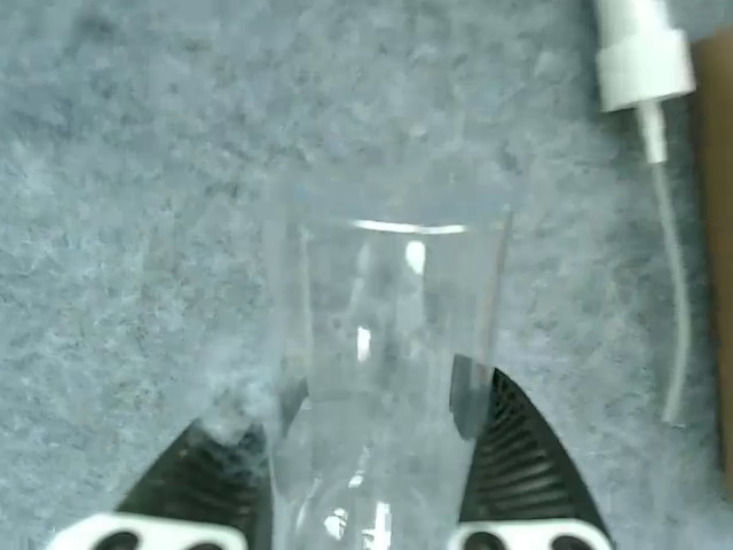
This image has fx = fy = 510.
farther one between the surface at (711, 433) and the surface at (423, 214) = The surface at (711, 433)
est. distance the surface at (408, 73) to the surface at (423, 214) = 44 millimetres
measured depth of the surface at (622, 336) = 176 millimetres
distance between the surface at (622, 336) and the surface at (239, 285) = 131 millimetres
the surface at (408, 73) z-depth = 159 millimetres
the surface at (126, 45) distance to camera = 158 millimetres
